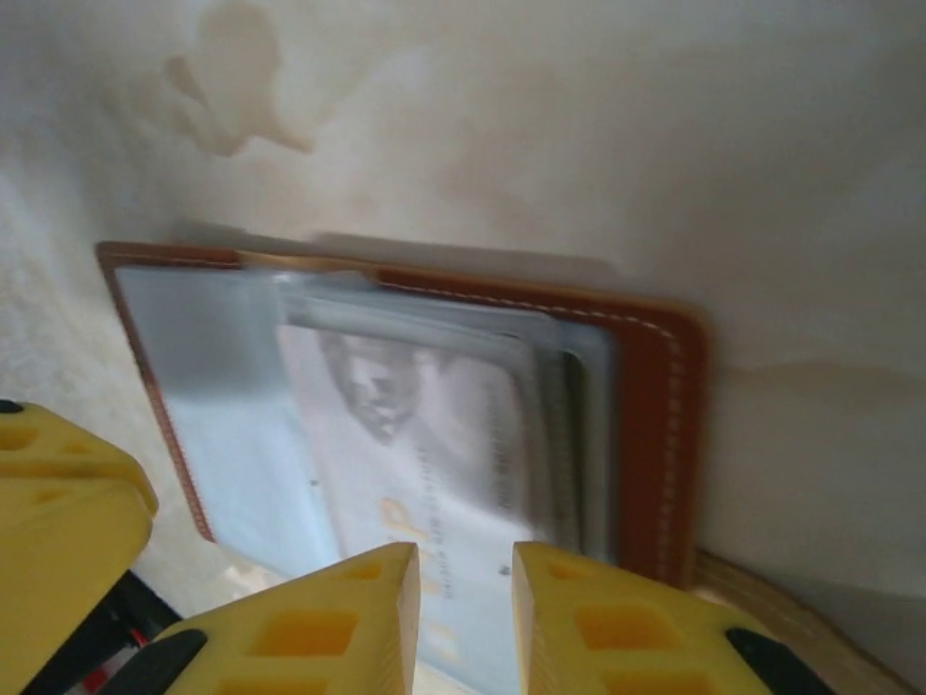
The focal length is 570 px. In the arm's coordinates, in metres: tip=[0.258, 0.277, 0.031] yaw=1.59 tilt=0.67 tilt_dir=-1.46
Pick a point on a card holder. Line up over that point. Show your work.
Card holder: pixel (657, 419)
Spot straight below the gripper: (496, 538)
Offset right in the picture: about 0.021 m
Offset up in the picture: about 0.030 m
Picture right, in the arm's axes = (cos(yaw), sin(yaw)) = (cos(1.59), sin(1.59)) = (-0.019, 1.000)
Picture up, in the arm's axes = (-sin(yaw), cos(yaw)) = (-1.000, -0.019)
Move = offset right * picture right + offset up * picture up = 0.021 * (-0.019, 1.000) + 0.030 * (-1.000, -0.019) = (-0.030, 0.020) m
Goal = tip + move = (0.258, 0.277) + (-0.030, 0.020) = (0.228, 0.297) m
Length of the move = sqrt((-0.030)^2 + 0.020^2) = 0.036 m
Lined up before moving (within 0.02 m)? 0.036 >= 0.02, so no
